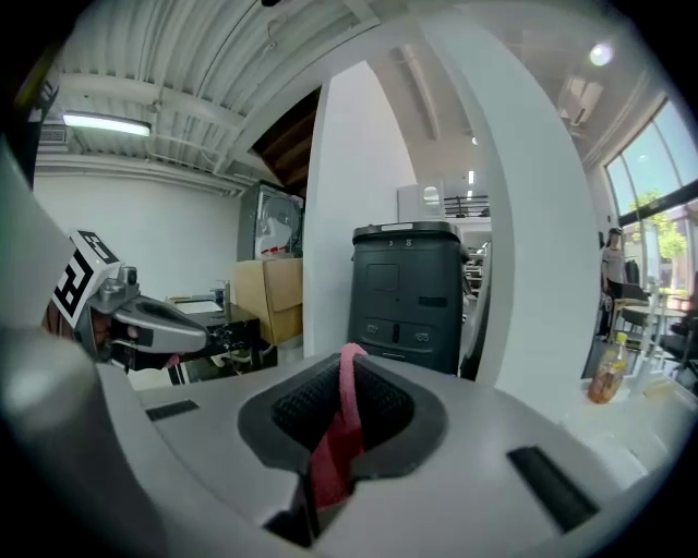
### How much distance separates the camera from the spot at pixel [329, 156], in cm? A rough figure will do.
Roughly 89 centimetres

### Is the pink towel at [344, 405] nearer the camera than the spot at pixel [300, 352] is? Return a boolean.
True

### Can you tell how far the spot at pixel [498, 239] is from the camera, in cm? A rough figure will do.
Roughly 33 centimetres

